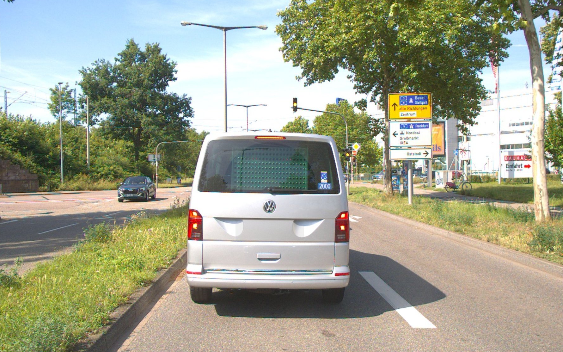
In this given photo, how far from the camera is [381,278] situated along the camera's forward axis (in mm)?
7576

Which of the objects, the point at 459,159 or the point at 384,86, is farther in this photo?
the point at 459,159

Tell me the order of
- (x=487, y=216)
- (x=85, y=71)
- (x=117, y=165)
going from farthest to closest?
(x=85, y=71), (x=117, y=165), (x=487, y=216)

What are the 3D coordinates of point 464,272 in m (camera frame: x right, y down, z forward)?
(2.91, 1.47, 8.13)

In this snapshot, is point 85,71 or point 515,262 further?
point 85,71

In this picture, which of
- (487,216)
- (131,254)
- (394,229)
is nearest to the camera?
(131,254)

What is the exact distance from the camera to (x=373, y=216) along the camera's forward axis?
1957 cm

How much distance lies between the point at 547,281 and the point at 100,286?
6.27 metres

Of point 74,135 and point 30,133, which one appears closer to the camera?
point 30,133

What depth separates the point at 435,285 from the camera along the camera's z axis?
7.19 meters

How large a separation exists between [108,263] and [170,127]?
72.1 m

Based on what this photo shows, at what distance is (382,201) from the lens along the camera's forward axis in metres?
25.1

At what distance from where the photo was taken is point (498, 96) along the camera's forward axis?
38.8m

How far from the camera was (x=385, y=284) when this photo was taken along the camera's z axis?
719 centimetres

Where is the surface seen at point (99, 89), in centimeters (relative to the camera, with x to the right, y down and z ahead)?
(-2724, -1227, 7611)

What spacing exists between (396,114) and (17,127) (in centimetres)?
4172

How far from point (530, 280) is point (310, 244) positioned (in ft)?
13.8

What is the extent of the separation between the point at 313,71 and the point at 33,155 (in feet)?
122

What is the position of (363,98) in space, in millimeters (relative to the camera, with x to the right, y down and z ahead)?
(4435, -3988, 27716)

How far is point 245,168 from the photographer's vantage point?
5432 mm

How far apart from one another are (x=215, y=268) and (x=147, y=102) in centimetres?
7330

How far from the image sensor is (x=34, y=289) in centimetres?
560

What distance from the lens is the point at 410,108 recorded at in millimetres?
23424
